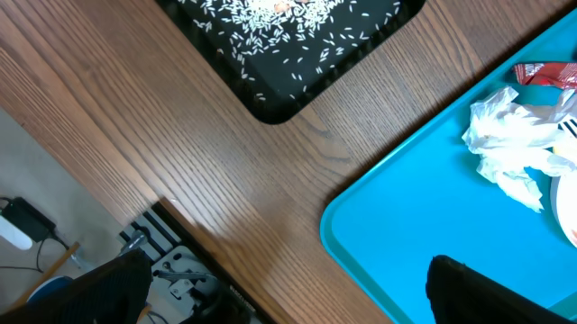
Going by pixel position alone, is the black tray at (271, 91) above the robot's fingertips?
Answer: yes
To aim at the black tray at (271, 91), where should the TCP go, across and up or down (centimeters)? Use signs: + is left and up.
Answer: (1.8, 0.5)
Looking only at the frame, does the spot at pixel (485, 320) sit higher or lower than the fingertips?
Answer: lower
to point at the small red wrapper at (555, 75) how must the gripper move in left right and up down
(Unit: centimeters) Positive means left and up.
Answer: (-25.6, 2.5)
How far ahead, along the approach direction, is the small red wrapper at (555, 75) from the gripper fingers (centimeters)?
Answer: 21.8
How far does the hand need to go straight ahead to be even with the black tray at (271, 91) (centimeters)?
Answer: 23.2
